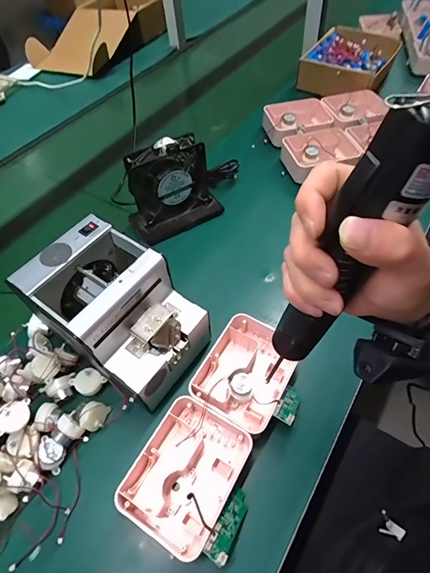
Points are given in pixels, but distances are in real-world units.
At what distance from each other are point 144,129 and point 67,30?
413 millimetres

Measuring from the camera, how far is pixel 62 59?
102.1 centimetres

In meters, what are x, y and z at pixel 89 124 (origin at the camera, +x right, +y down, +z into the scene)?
(-0.316, -0.410, 0.856)

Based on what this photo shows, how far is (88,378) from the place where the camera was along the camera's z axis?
423 mm

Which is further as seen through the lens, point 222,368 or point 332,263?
point 222,368

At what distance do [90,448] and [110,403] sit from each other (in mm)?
54

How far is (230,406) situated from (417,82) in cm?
93.3

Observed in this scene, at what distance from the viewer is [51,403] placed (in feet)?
1.35

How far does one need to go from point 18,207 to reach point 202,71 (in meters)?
0.75

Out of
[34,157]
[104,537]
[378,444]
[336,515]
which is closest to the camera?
[104,537]

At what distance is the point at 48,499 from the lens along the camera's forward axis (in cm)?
36.1

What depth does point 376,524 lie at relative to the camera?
42.3cm

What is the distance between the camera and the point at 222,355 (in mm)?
467

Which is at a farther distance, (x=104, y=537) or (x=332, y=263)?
(x=104, y=537)

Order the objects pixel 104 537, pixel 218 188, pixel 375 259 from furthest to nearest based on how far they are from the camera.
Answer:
pixel 218 188 > pixel 104 537 > pixel 375 259

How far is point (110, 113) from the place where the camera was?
0.89 meters

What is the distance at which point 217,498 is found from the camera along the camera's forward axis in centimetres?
36.3

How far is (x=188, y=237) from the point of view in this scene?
0.61m

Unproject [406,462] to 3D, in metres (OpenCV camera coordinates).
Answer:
(0.266, 0.245, 0.471)

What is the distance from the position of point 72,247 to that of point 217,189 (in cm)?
34.5

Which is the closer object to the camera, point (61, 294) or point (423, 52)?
point (61, 294)

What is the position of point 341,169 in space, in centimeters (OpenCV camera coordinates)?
(7.3, -6.8, 19.5)

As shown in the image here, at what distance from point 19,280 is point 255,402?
0.984 ft
